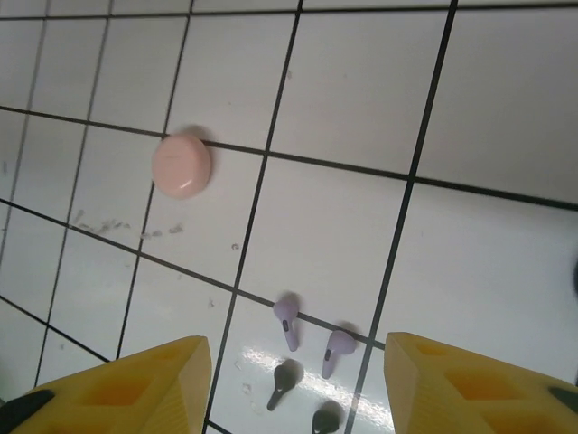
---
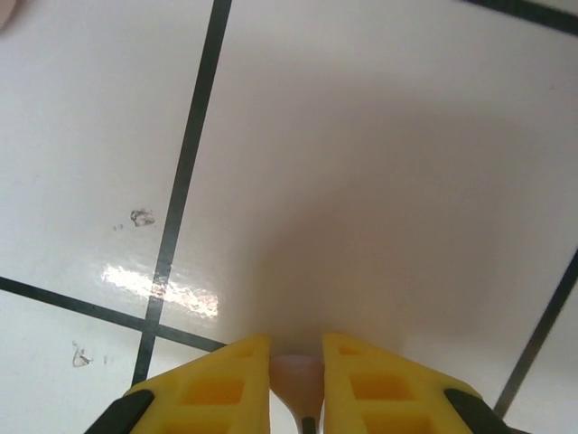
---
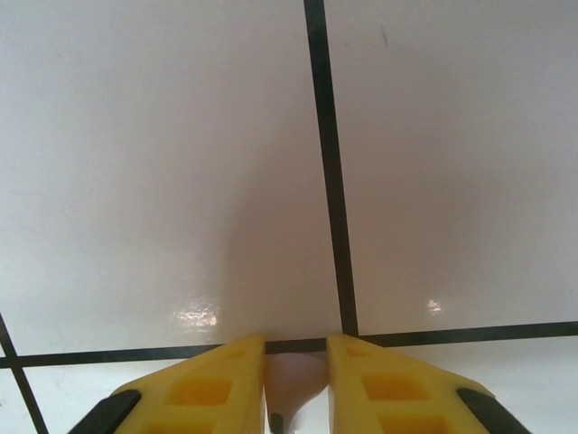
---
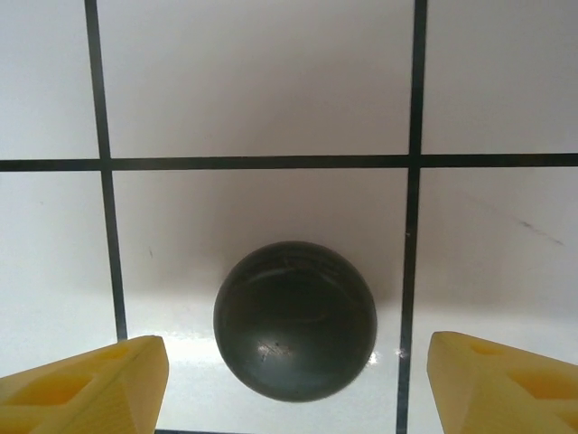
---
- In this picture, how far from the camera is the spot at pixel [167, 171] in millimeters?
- about 116 millimeters
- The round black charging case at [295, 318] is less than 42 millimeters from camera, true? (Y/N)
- N
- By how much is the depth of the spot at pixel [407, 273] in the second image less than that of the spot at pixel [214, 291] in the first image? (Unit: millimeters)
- 173 millimeters
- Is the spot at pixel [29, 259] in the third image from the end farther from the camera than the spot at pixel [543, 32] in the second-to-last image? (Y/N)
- Y
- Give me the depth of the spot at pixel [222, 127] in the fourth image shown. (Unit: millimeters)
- about 112 millimeters
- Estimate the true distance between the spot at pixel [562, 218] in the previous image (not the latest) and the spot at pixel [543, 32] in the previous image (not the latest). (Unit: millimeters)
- about 39 millimeters
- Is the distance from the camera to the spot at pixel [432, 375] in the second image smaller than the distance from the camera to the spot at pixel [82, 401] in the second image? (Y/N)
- Y
